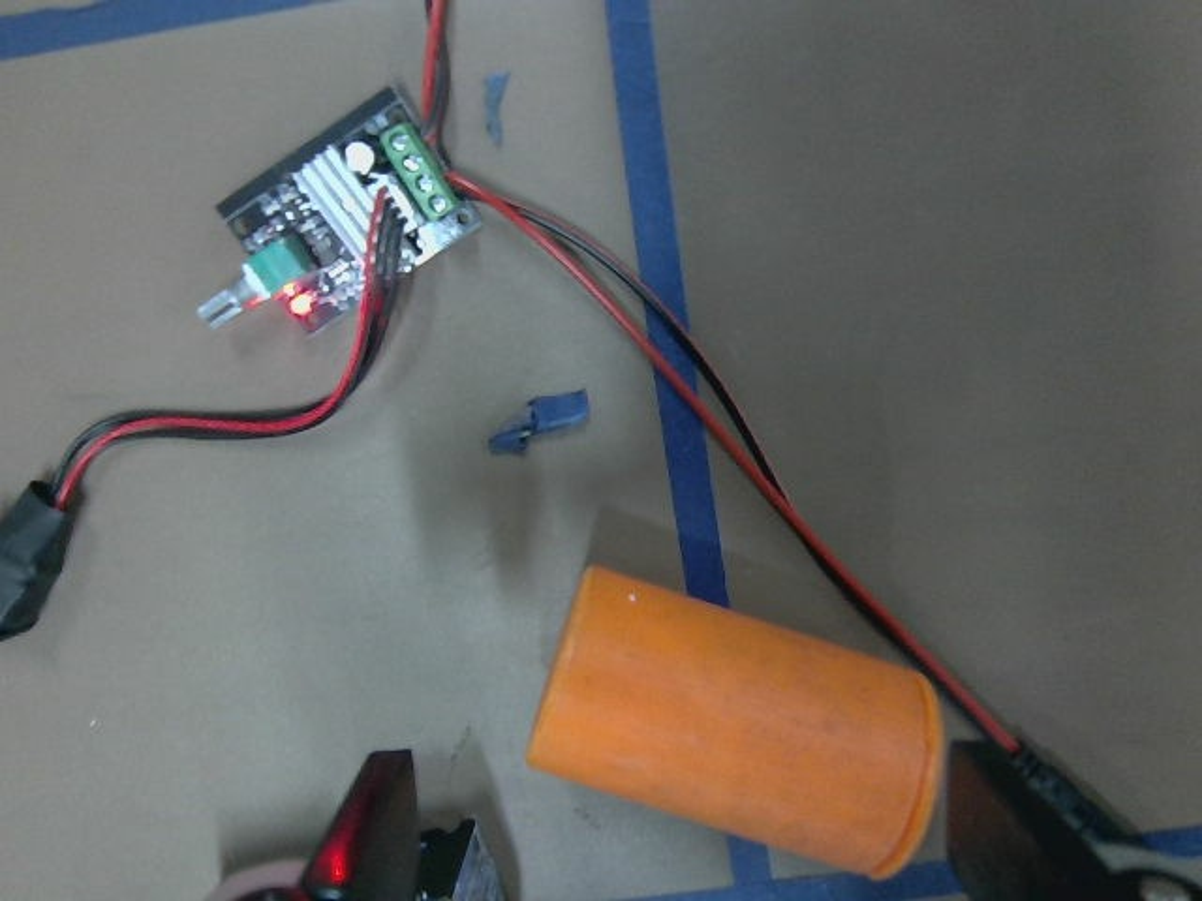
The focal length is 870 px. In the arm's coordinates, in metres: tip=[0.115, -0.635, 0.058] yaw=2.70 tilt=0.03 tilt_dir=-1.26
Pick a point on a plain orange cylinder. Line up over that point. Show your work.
Plain orange cylinder: at (733, 721)
Where the gripper would land: (669, 725)
Gap right in the image ≈ 0.013 m
Gap up in the image ≈ 0.001 m
Image right, in the arm's axes = (cos(yaw), sin(yaw)) = (cos(2.70), sin(2.70)) = (-0.904, 0.427)
Image up, in the arm's axes = (-sin(yaw), cos(yaw)) = (-0.427, -0.904)
Move = gap right × image right + gap up × image up = 0.013 × (-0.904, 0.427) + 0.001 × (-0.427, -0.904) = (-0.012, 0.005) m
Target = tip + move = (0.115, -0.635) + (-0.012, 0.005) = (0.103, -0.630) m
Length of the move = √((-0.012)² + 0.005²) = 0.013 m
Lined up to begin with (within 0.02 m)? 0.013 < 0.02, so yes
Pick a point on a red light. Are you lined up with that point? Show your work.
Red light: at (303, 301)
Where the gripper would land: (669, 725)
Gap right in the image ≈ -0.085 m
Gap up in the image ≈ 0.090 m
Image right, in the arm's axes = (cos(yaw), sin(yaw)) = (cos(2.70), sin(2.70)) = (-0.904, 0.427)
Image up, in the arm's axes = (-sin(yaw), cos(yaw)) = (-0.427, -0.904)
Move = gap right × image right + gap up × image up = -0.085 × (-0.904, 0.427) + 0.090 × (-0.427, -0.904) = (0.038, -0.118) m
Target = tip + move = (0.115, -0.635) + (0.038, -0.118) = (0.153, -0.753) m
Length of the move = √(0.038² + (-0.118)²) = 0.124 m
Lined up (within 0.02 m)? 0.124 ≥ 0.02, so no
